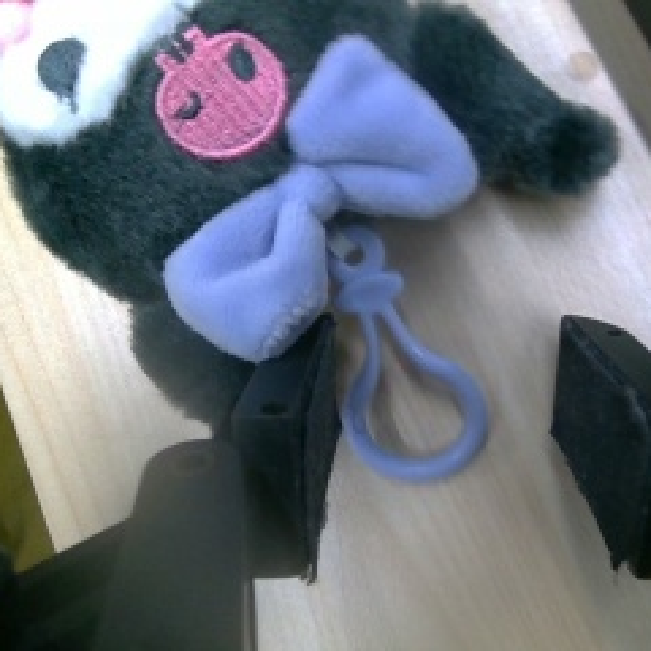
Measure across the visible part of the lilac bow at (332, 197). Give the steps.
Actual size ≈ 4.8 cm
Opposite edges: (208, 339), (425, 92)
Apparent size = sqrt((425 - 208)^2 + (339 - 92)^2) = 329 px
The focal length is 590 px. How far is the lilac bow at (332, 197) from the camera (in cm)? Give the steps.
Distance = focal length * actual size / apparent size = 590 * 4.8 / 329 = 8.6 cm
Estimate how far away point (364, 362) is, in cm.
12.2
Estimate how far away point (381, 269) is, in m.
0.112
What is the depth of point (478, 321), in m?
0.119
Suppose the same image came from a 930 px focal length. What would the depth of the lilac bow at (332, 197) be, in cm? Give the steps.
Distance = focal length * actual size / apparent size = 930 * 4.8 / 329 = 13.6 cm
